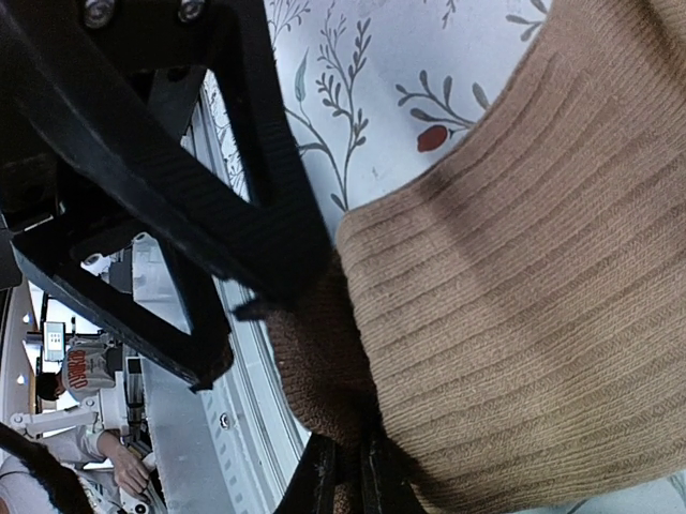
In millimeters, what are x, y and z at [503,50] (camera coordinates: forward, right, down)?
(75, 39, -50)

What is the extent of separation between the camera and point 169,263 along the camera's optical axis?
0.107 metres

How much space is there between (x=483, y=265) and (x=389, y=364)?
3.1 cm

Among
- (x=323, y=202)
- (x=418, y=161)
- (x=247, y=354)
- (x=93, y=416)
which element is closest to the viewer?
(x=418, y=161)

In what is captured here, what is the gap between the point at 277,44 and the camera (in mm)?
182

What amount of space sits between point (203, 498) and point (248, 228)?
1.003ft

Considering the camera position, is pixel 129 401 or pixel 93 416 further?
pixel 93 416

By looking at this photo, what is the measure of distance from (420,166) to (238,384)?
0.153 meters

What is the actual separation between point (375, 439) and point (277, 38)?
20.5cm

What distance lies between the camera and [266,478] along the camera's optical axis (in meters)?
0.155

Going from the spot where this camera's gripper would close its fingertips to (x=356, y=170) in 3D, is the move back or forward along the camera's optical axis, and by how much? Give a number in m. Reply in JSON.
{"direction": "forward", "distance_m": 0.024}

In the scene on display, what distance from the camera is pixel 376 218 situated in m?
0.089

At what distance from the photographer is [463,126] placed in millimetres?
84

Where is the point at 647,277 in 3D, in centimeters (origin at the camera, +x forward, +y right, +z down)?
(4.4, 4.8, 0.4)

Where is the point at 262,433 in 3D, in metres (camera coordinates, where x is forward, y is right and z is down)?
(0.162, -0.041, 0.087)

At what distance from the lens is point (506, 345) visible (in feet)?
0.209

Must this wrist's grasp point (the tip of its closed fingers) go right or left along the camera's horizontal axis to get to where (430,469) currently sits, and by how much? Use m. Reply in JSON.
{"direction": "right", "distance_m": 0.018}

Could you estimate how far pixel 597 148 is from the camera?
0.170 feet

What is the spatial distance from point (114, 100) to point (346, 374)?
81 millimetres

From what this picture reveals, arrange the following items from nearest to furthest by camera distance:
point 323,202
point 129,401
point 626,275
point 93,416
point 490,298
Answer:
point 626,275
point 490,298
point 323,202
point 129,401
point 93,416

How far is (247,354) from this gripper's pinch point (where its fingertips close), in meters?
0.100

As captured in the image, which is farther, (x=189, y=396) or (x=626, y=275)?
(x=189, y=396)

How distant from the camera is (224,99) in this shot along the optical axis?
76mm

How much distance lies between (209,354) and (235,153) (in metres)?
0.152

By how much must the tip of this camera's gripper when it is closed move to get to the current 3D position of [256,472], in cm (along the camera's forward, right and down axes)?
(6.9, -4.7, 6.1)

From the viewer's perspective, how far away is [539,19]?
0.216 feet

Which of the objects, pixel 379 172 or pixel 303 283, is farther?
pixel 379 172
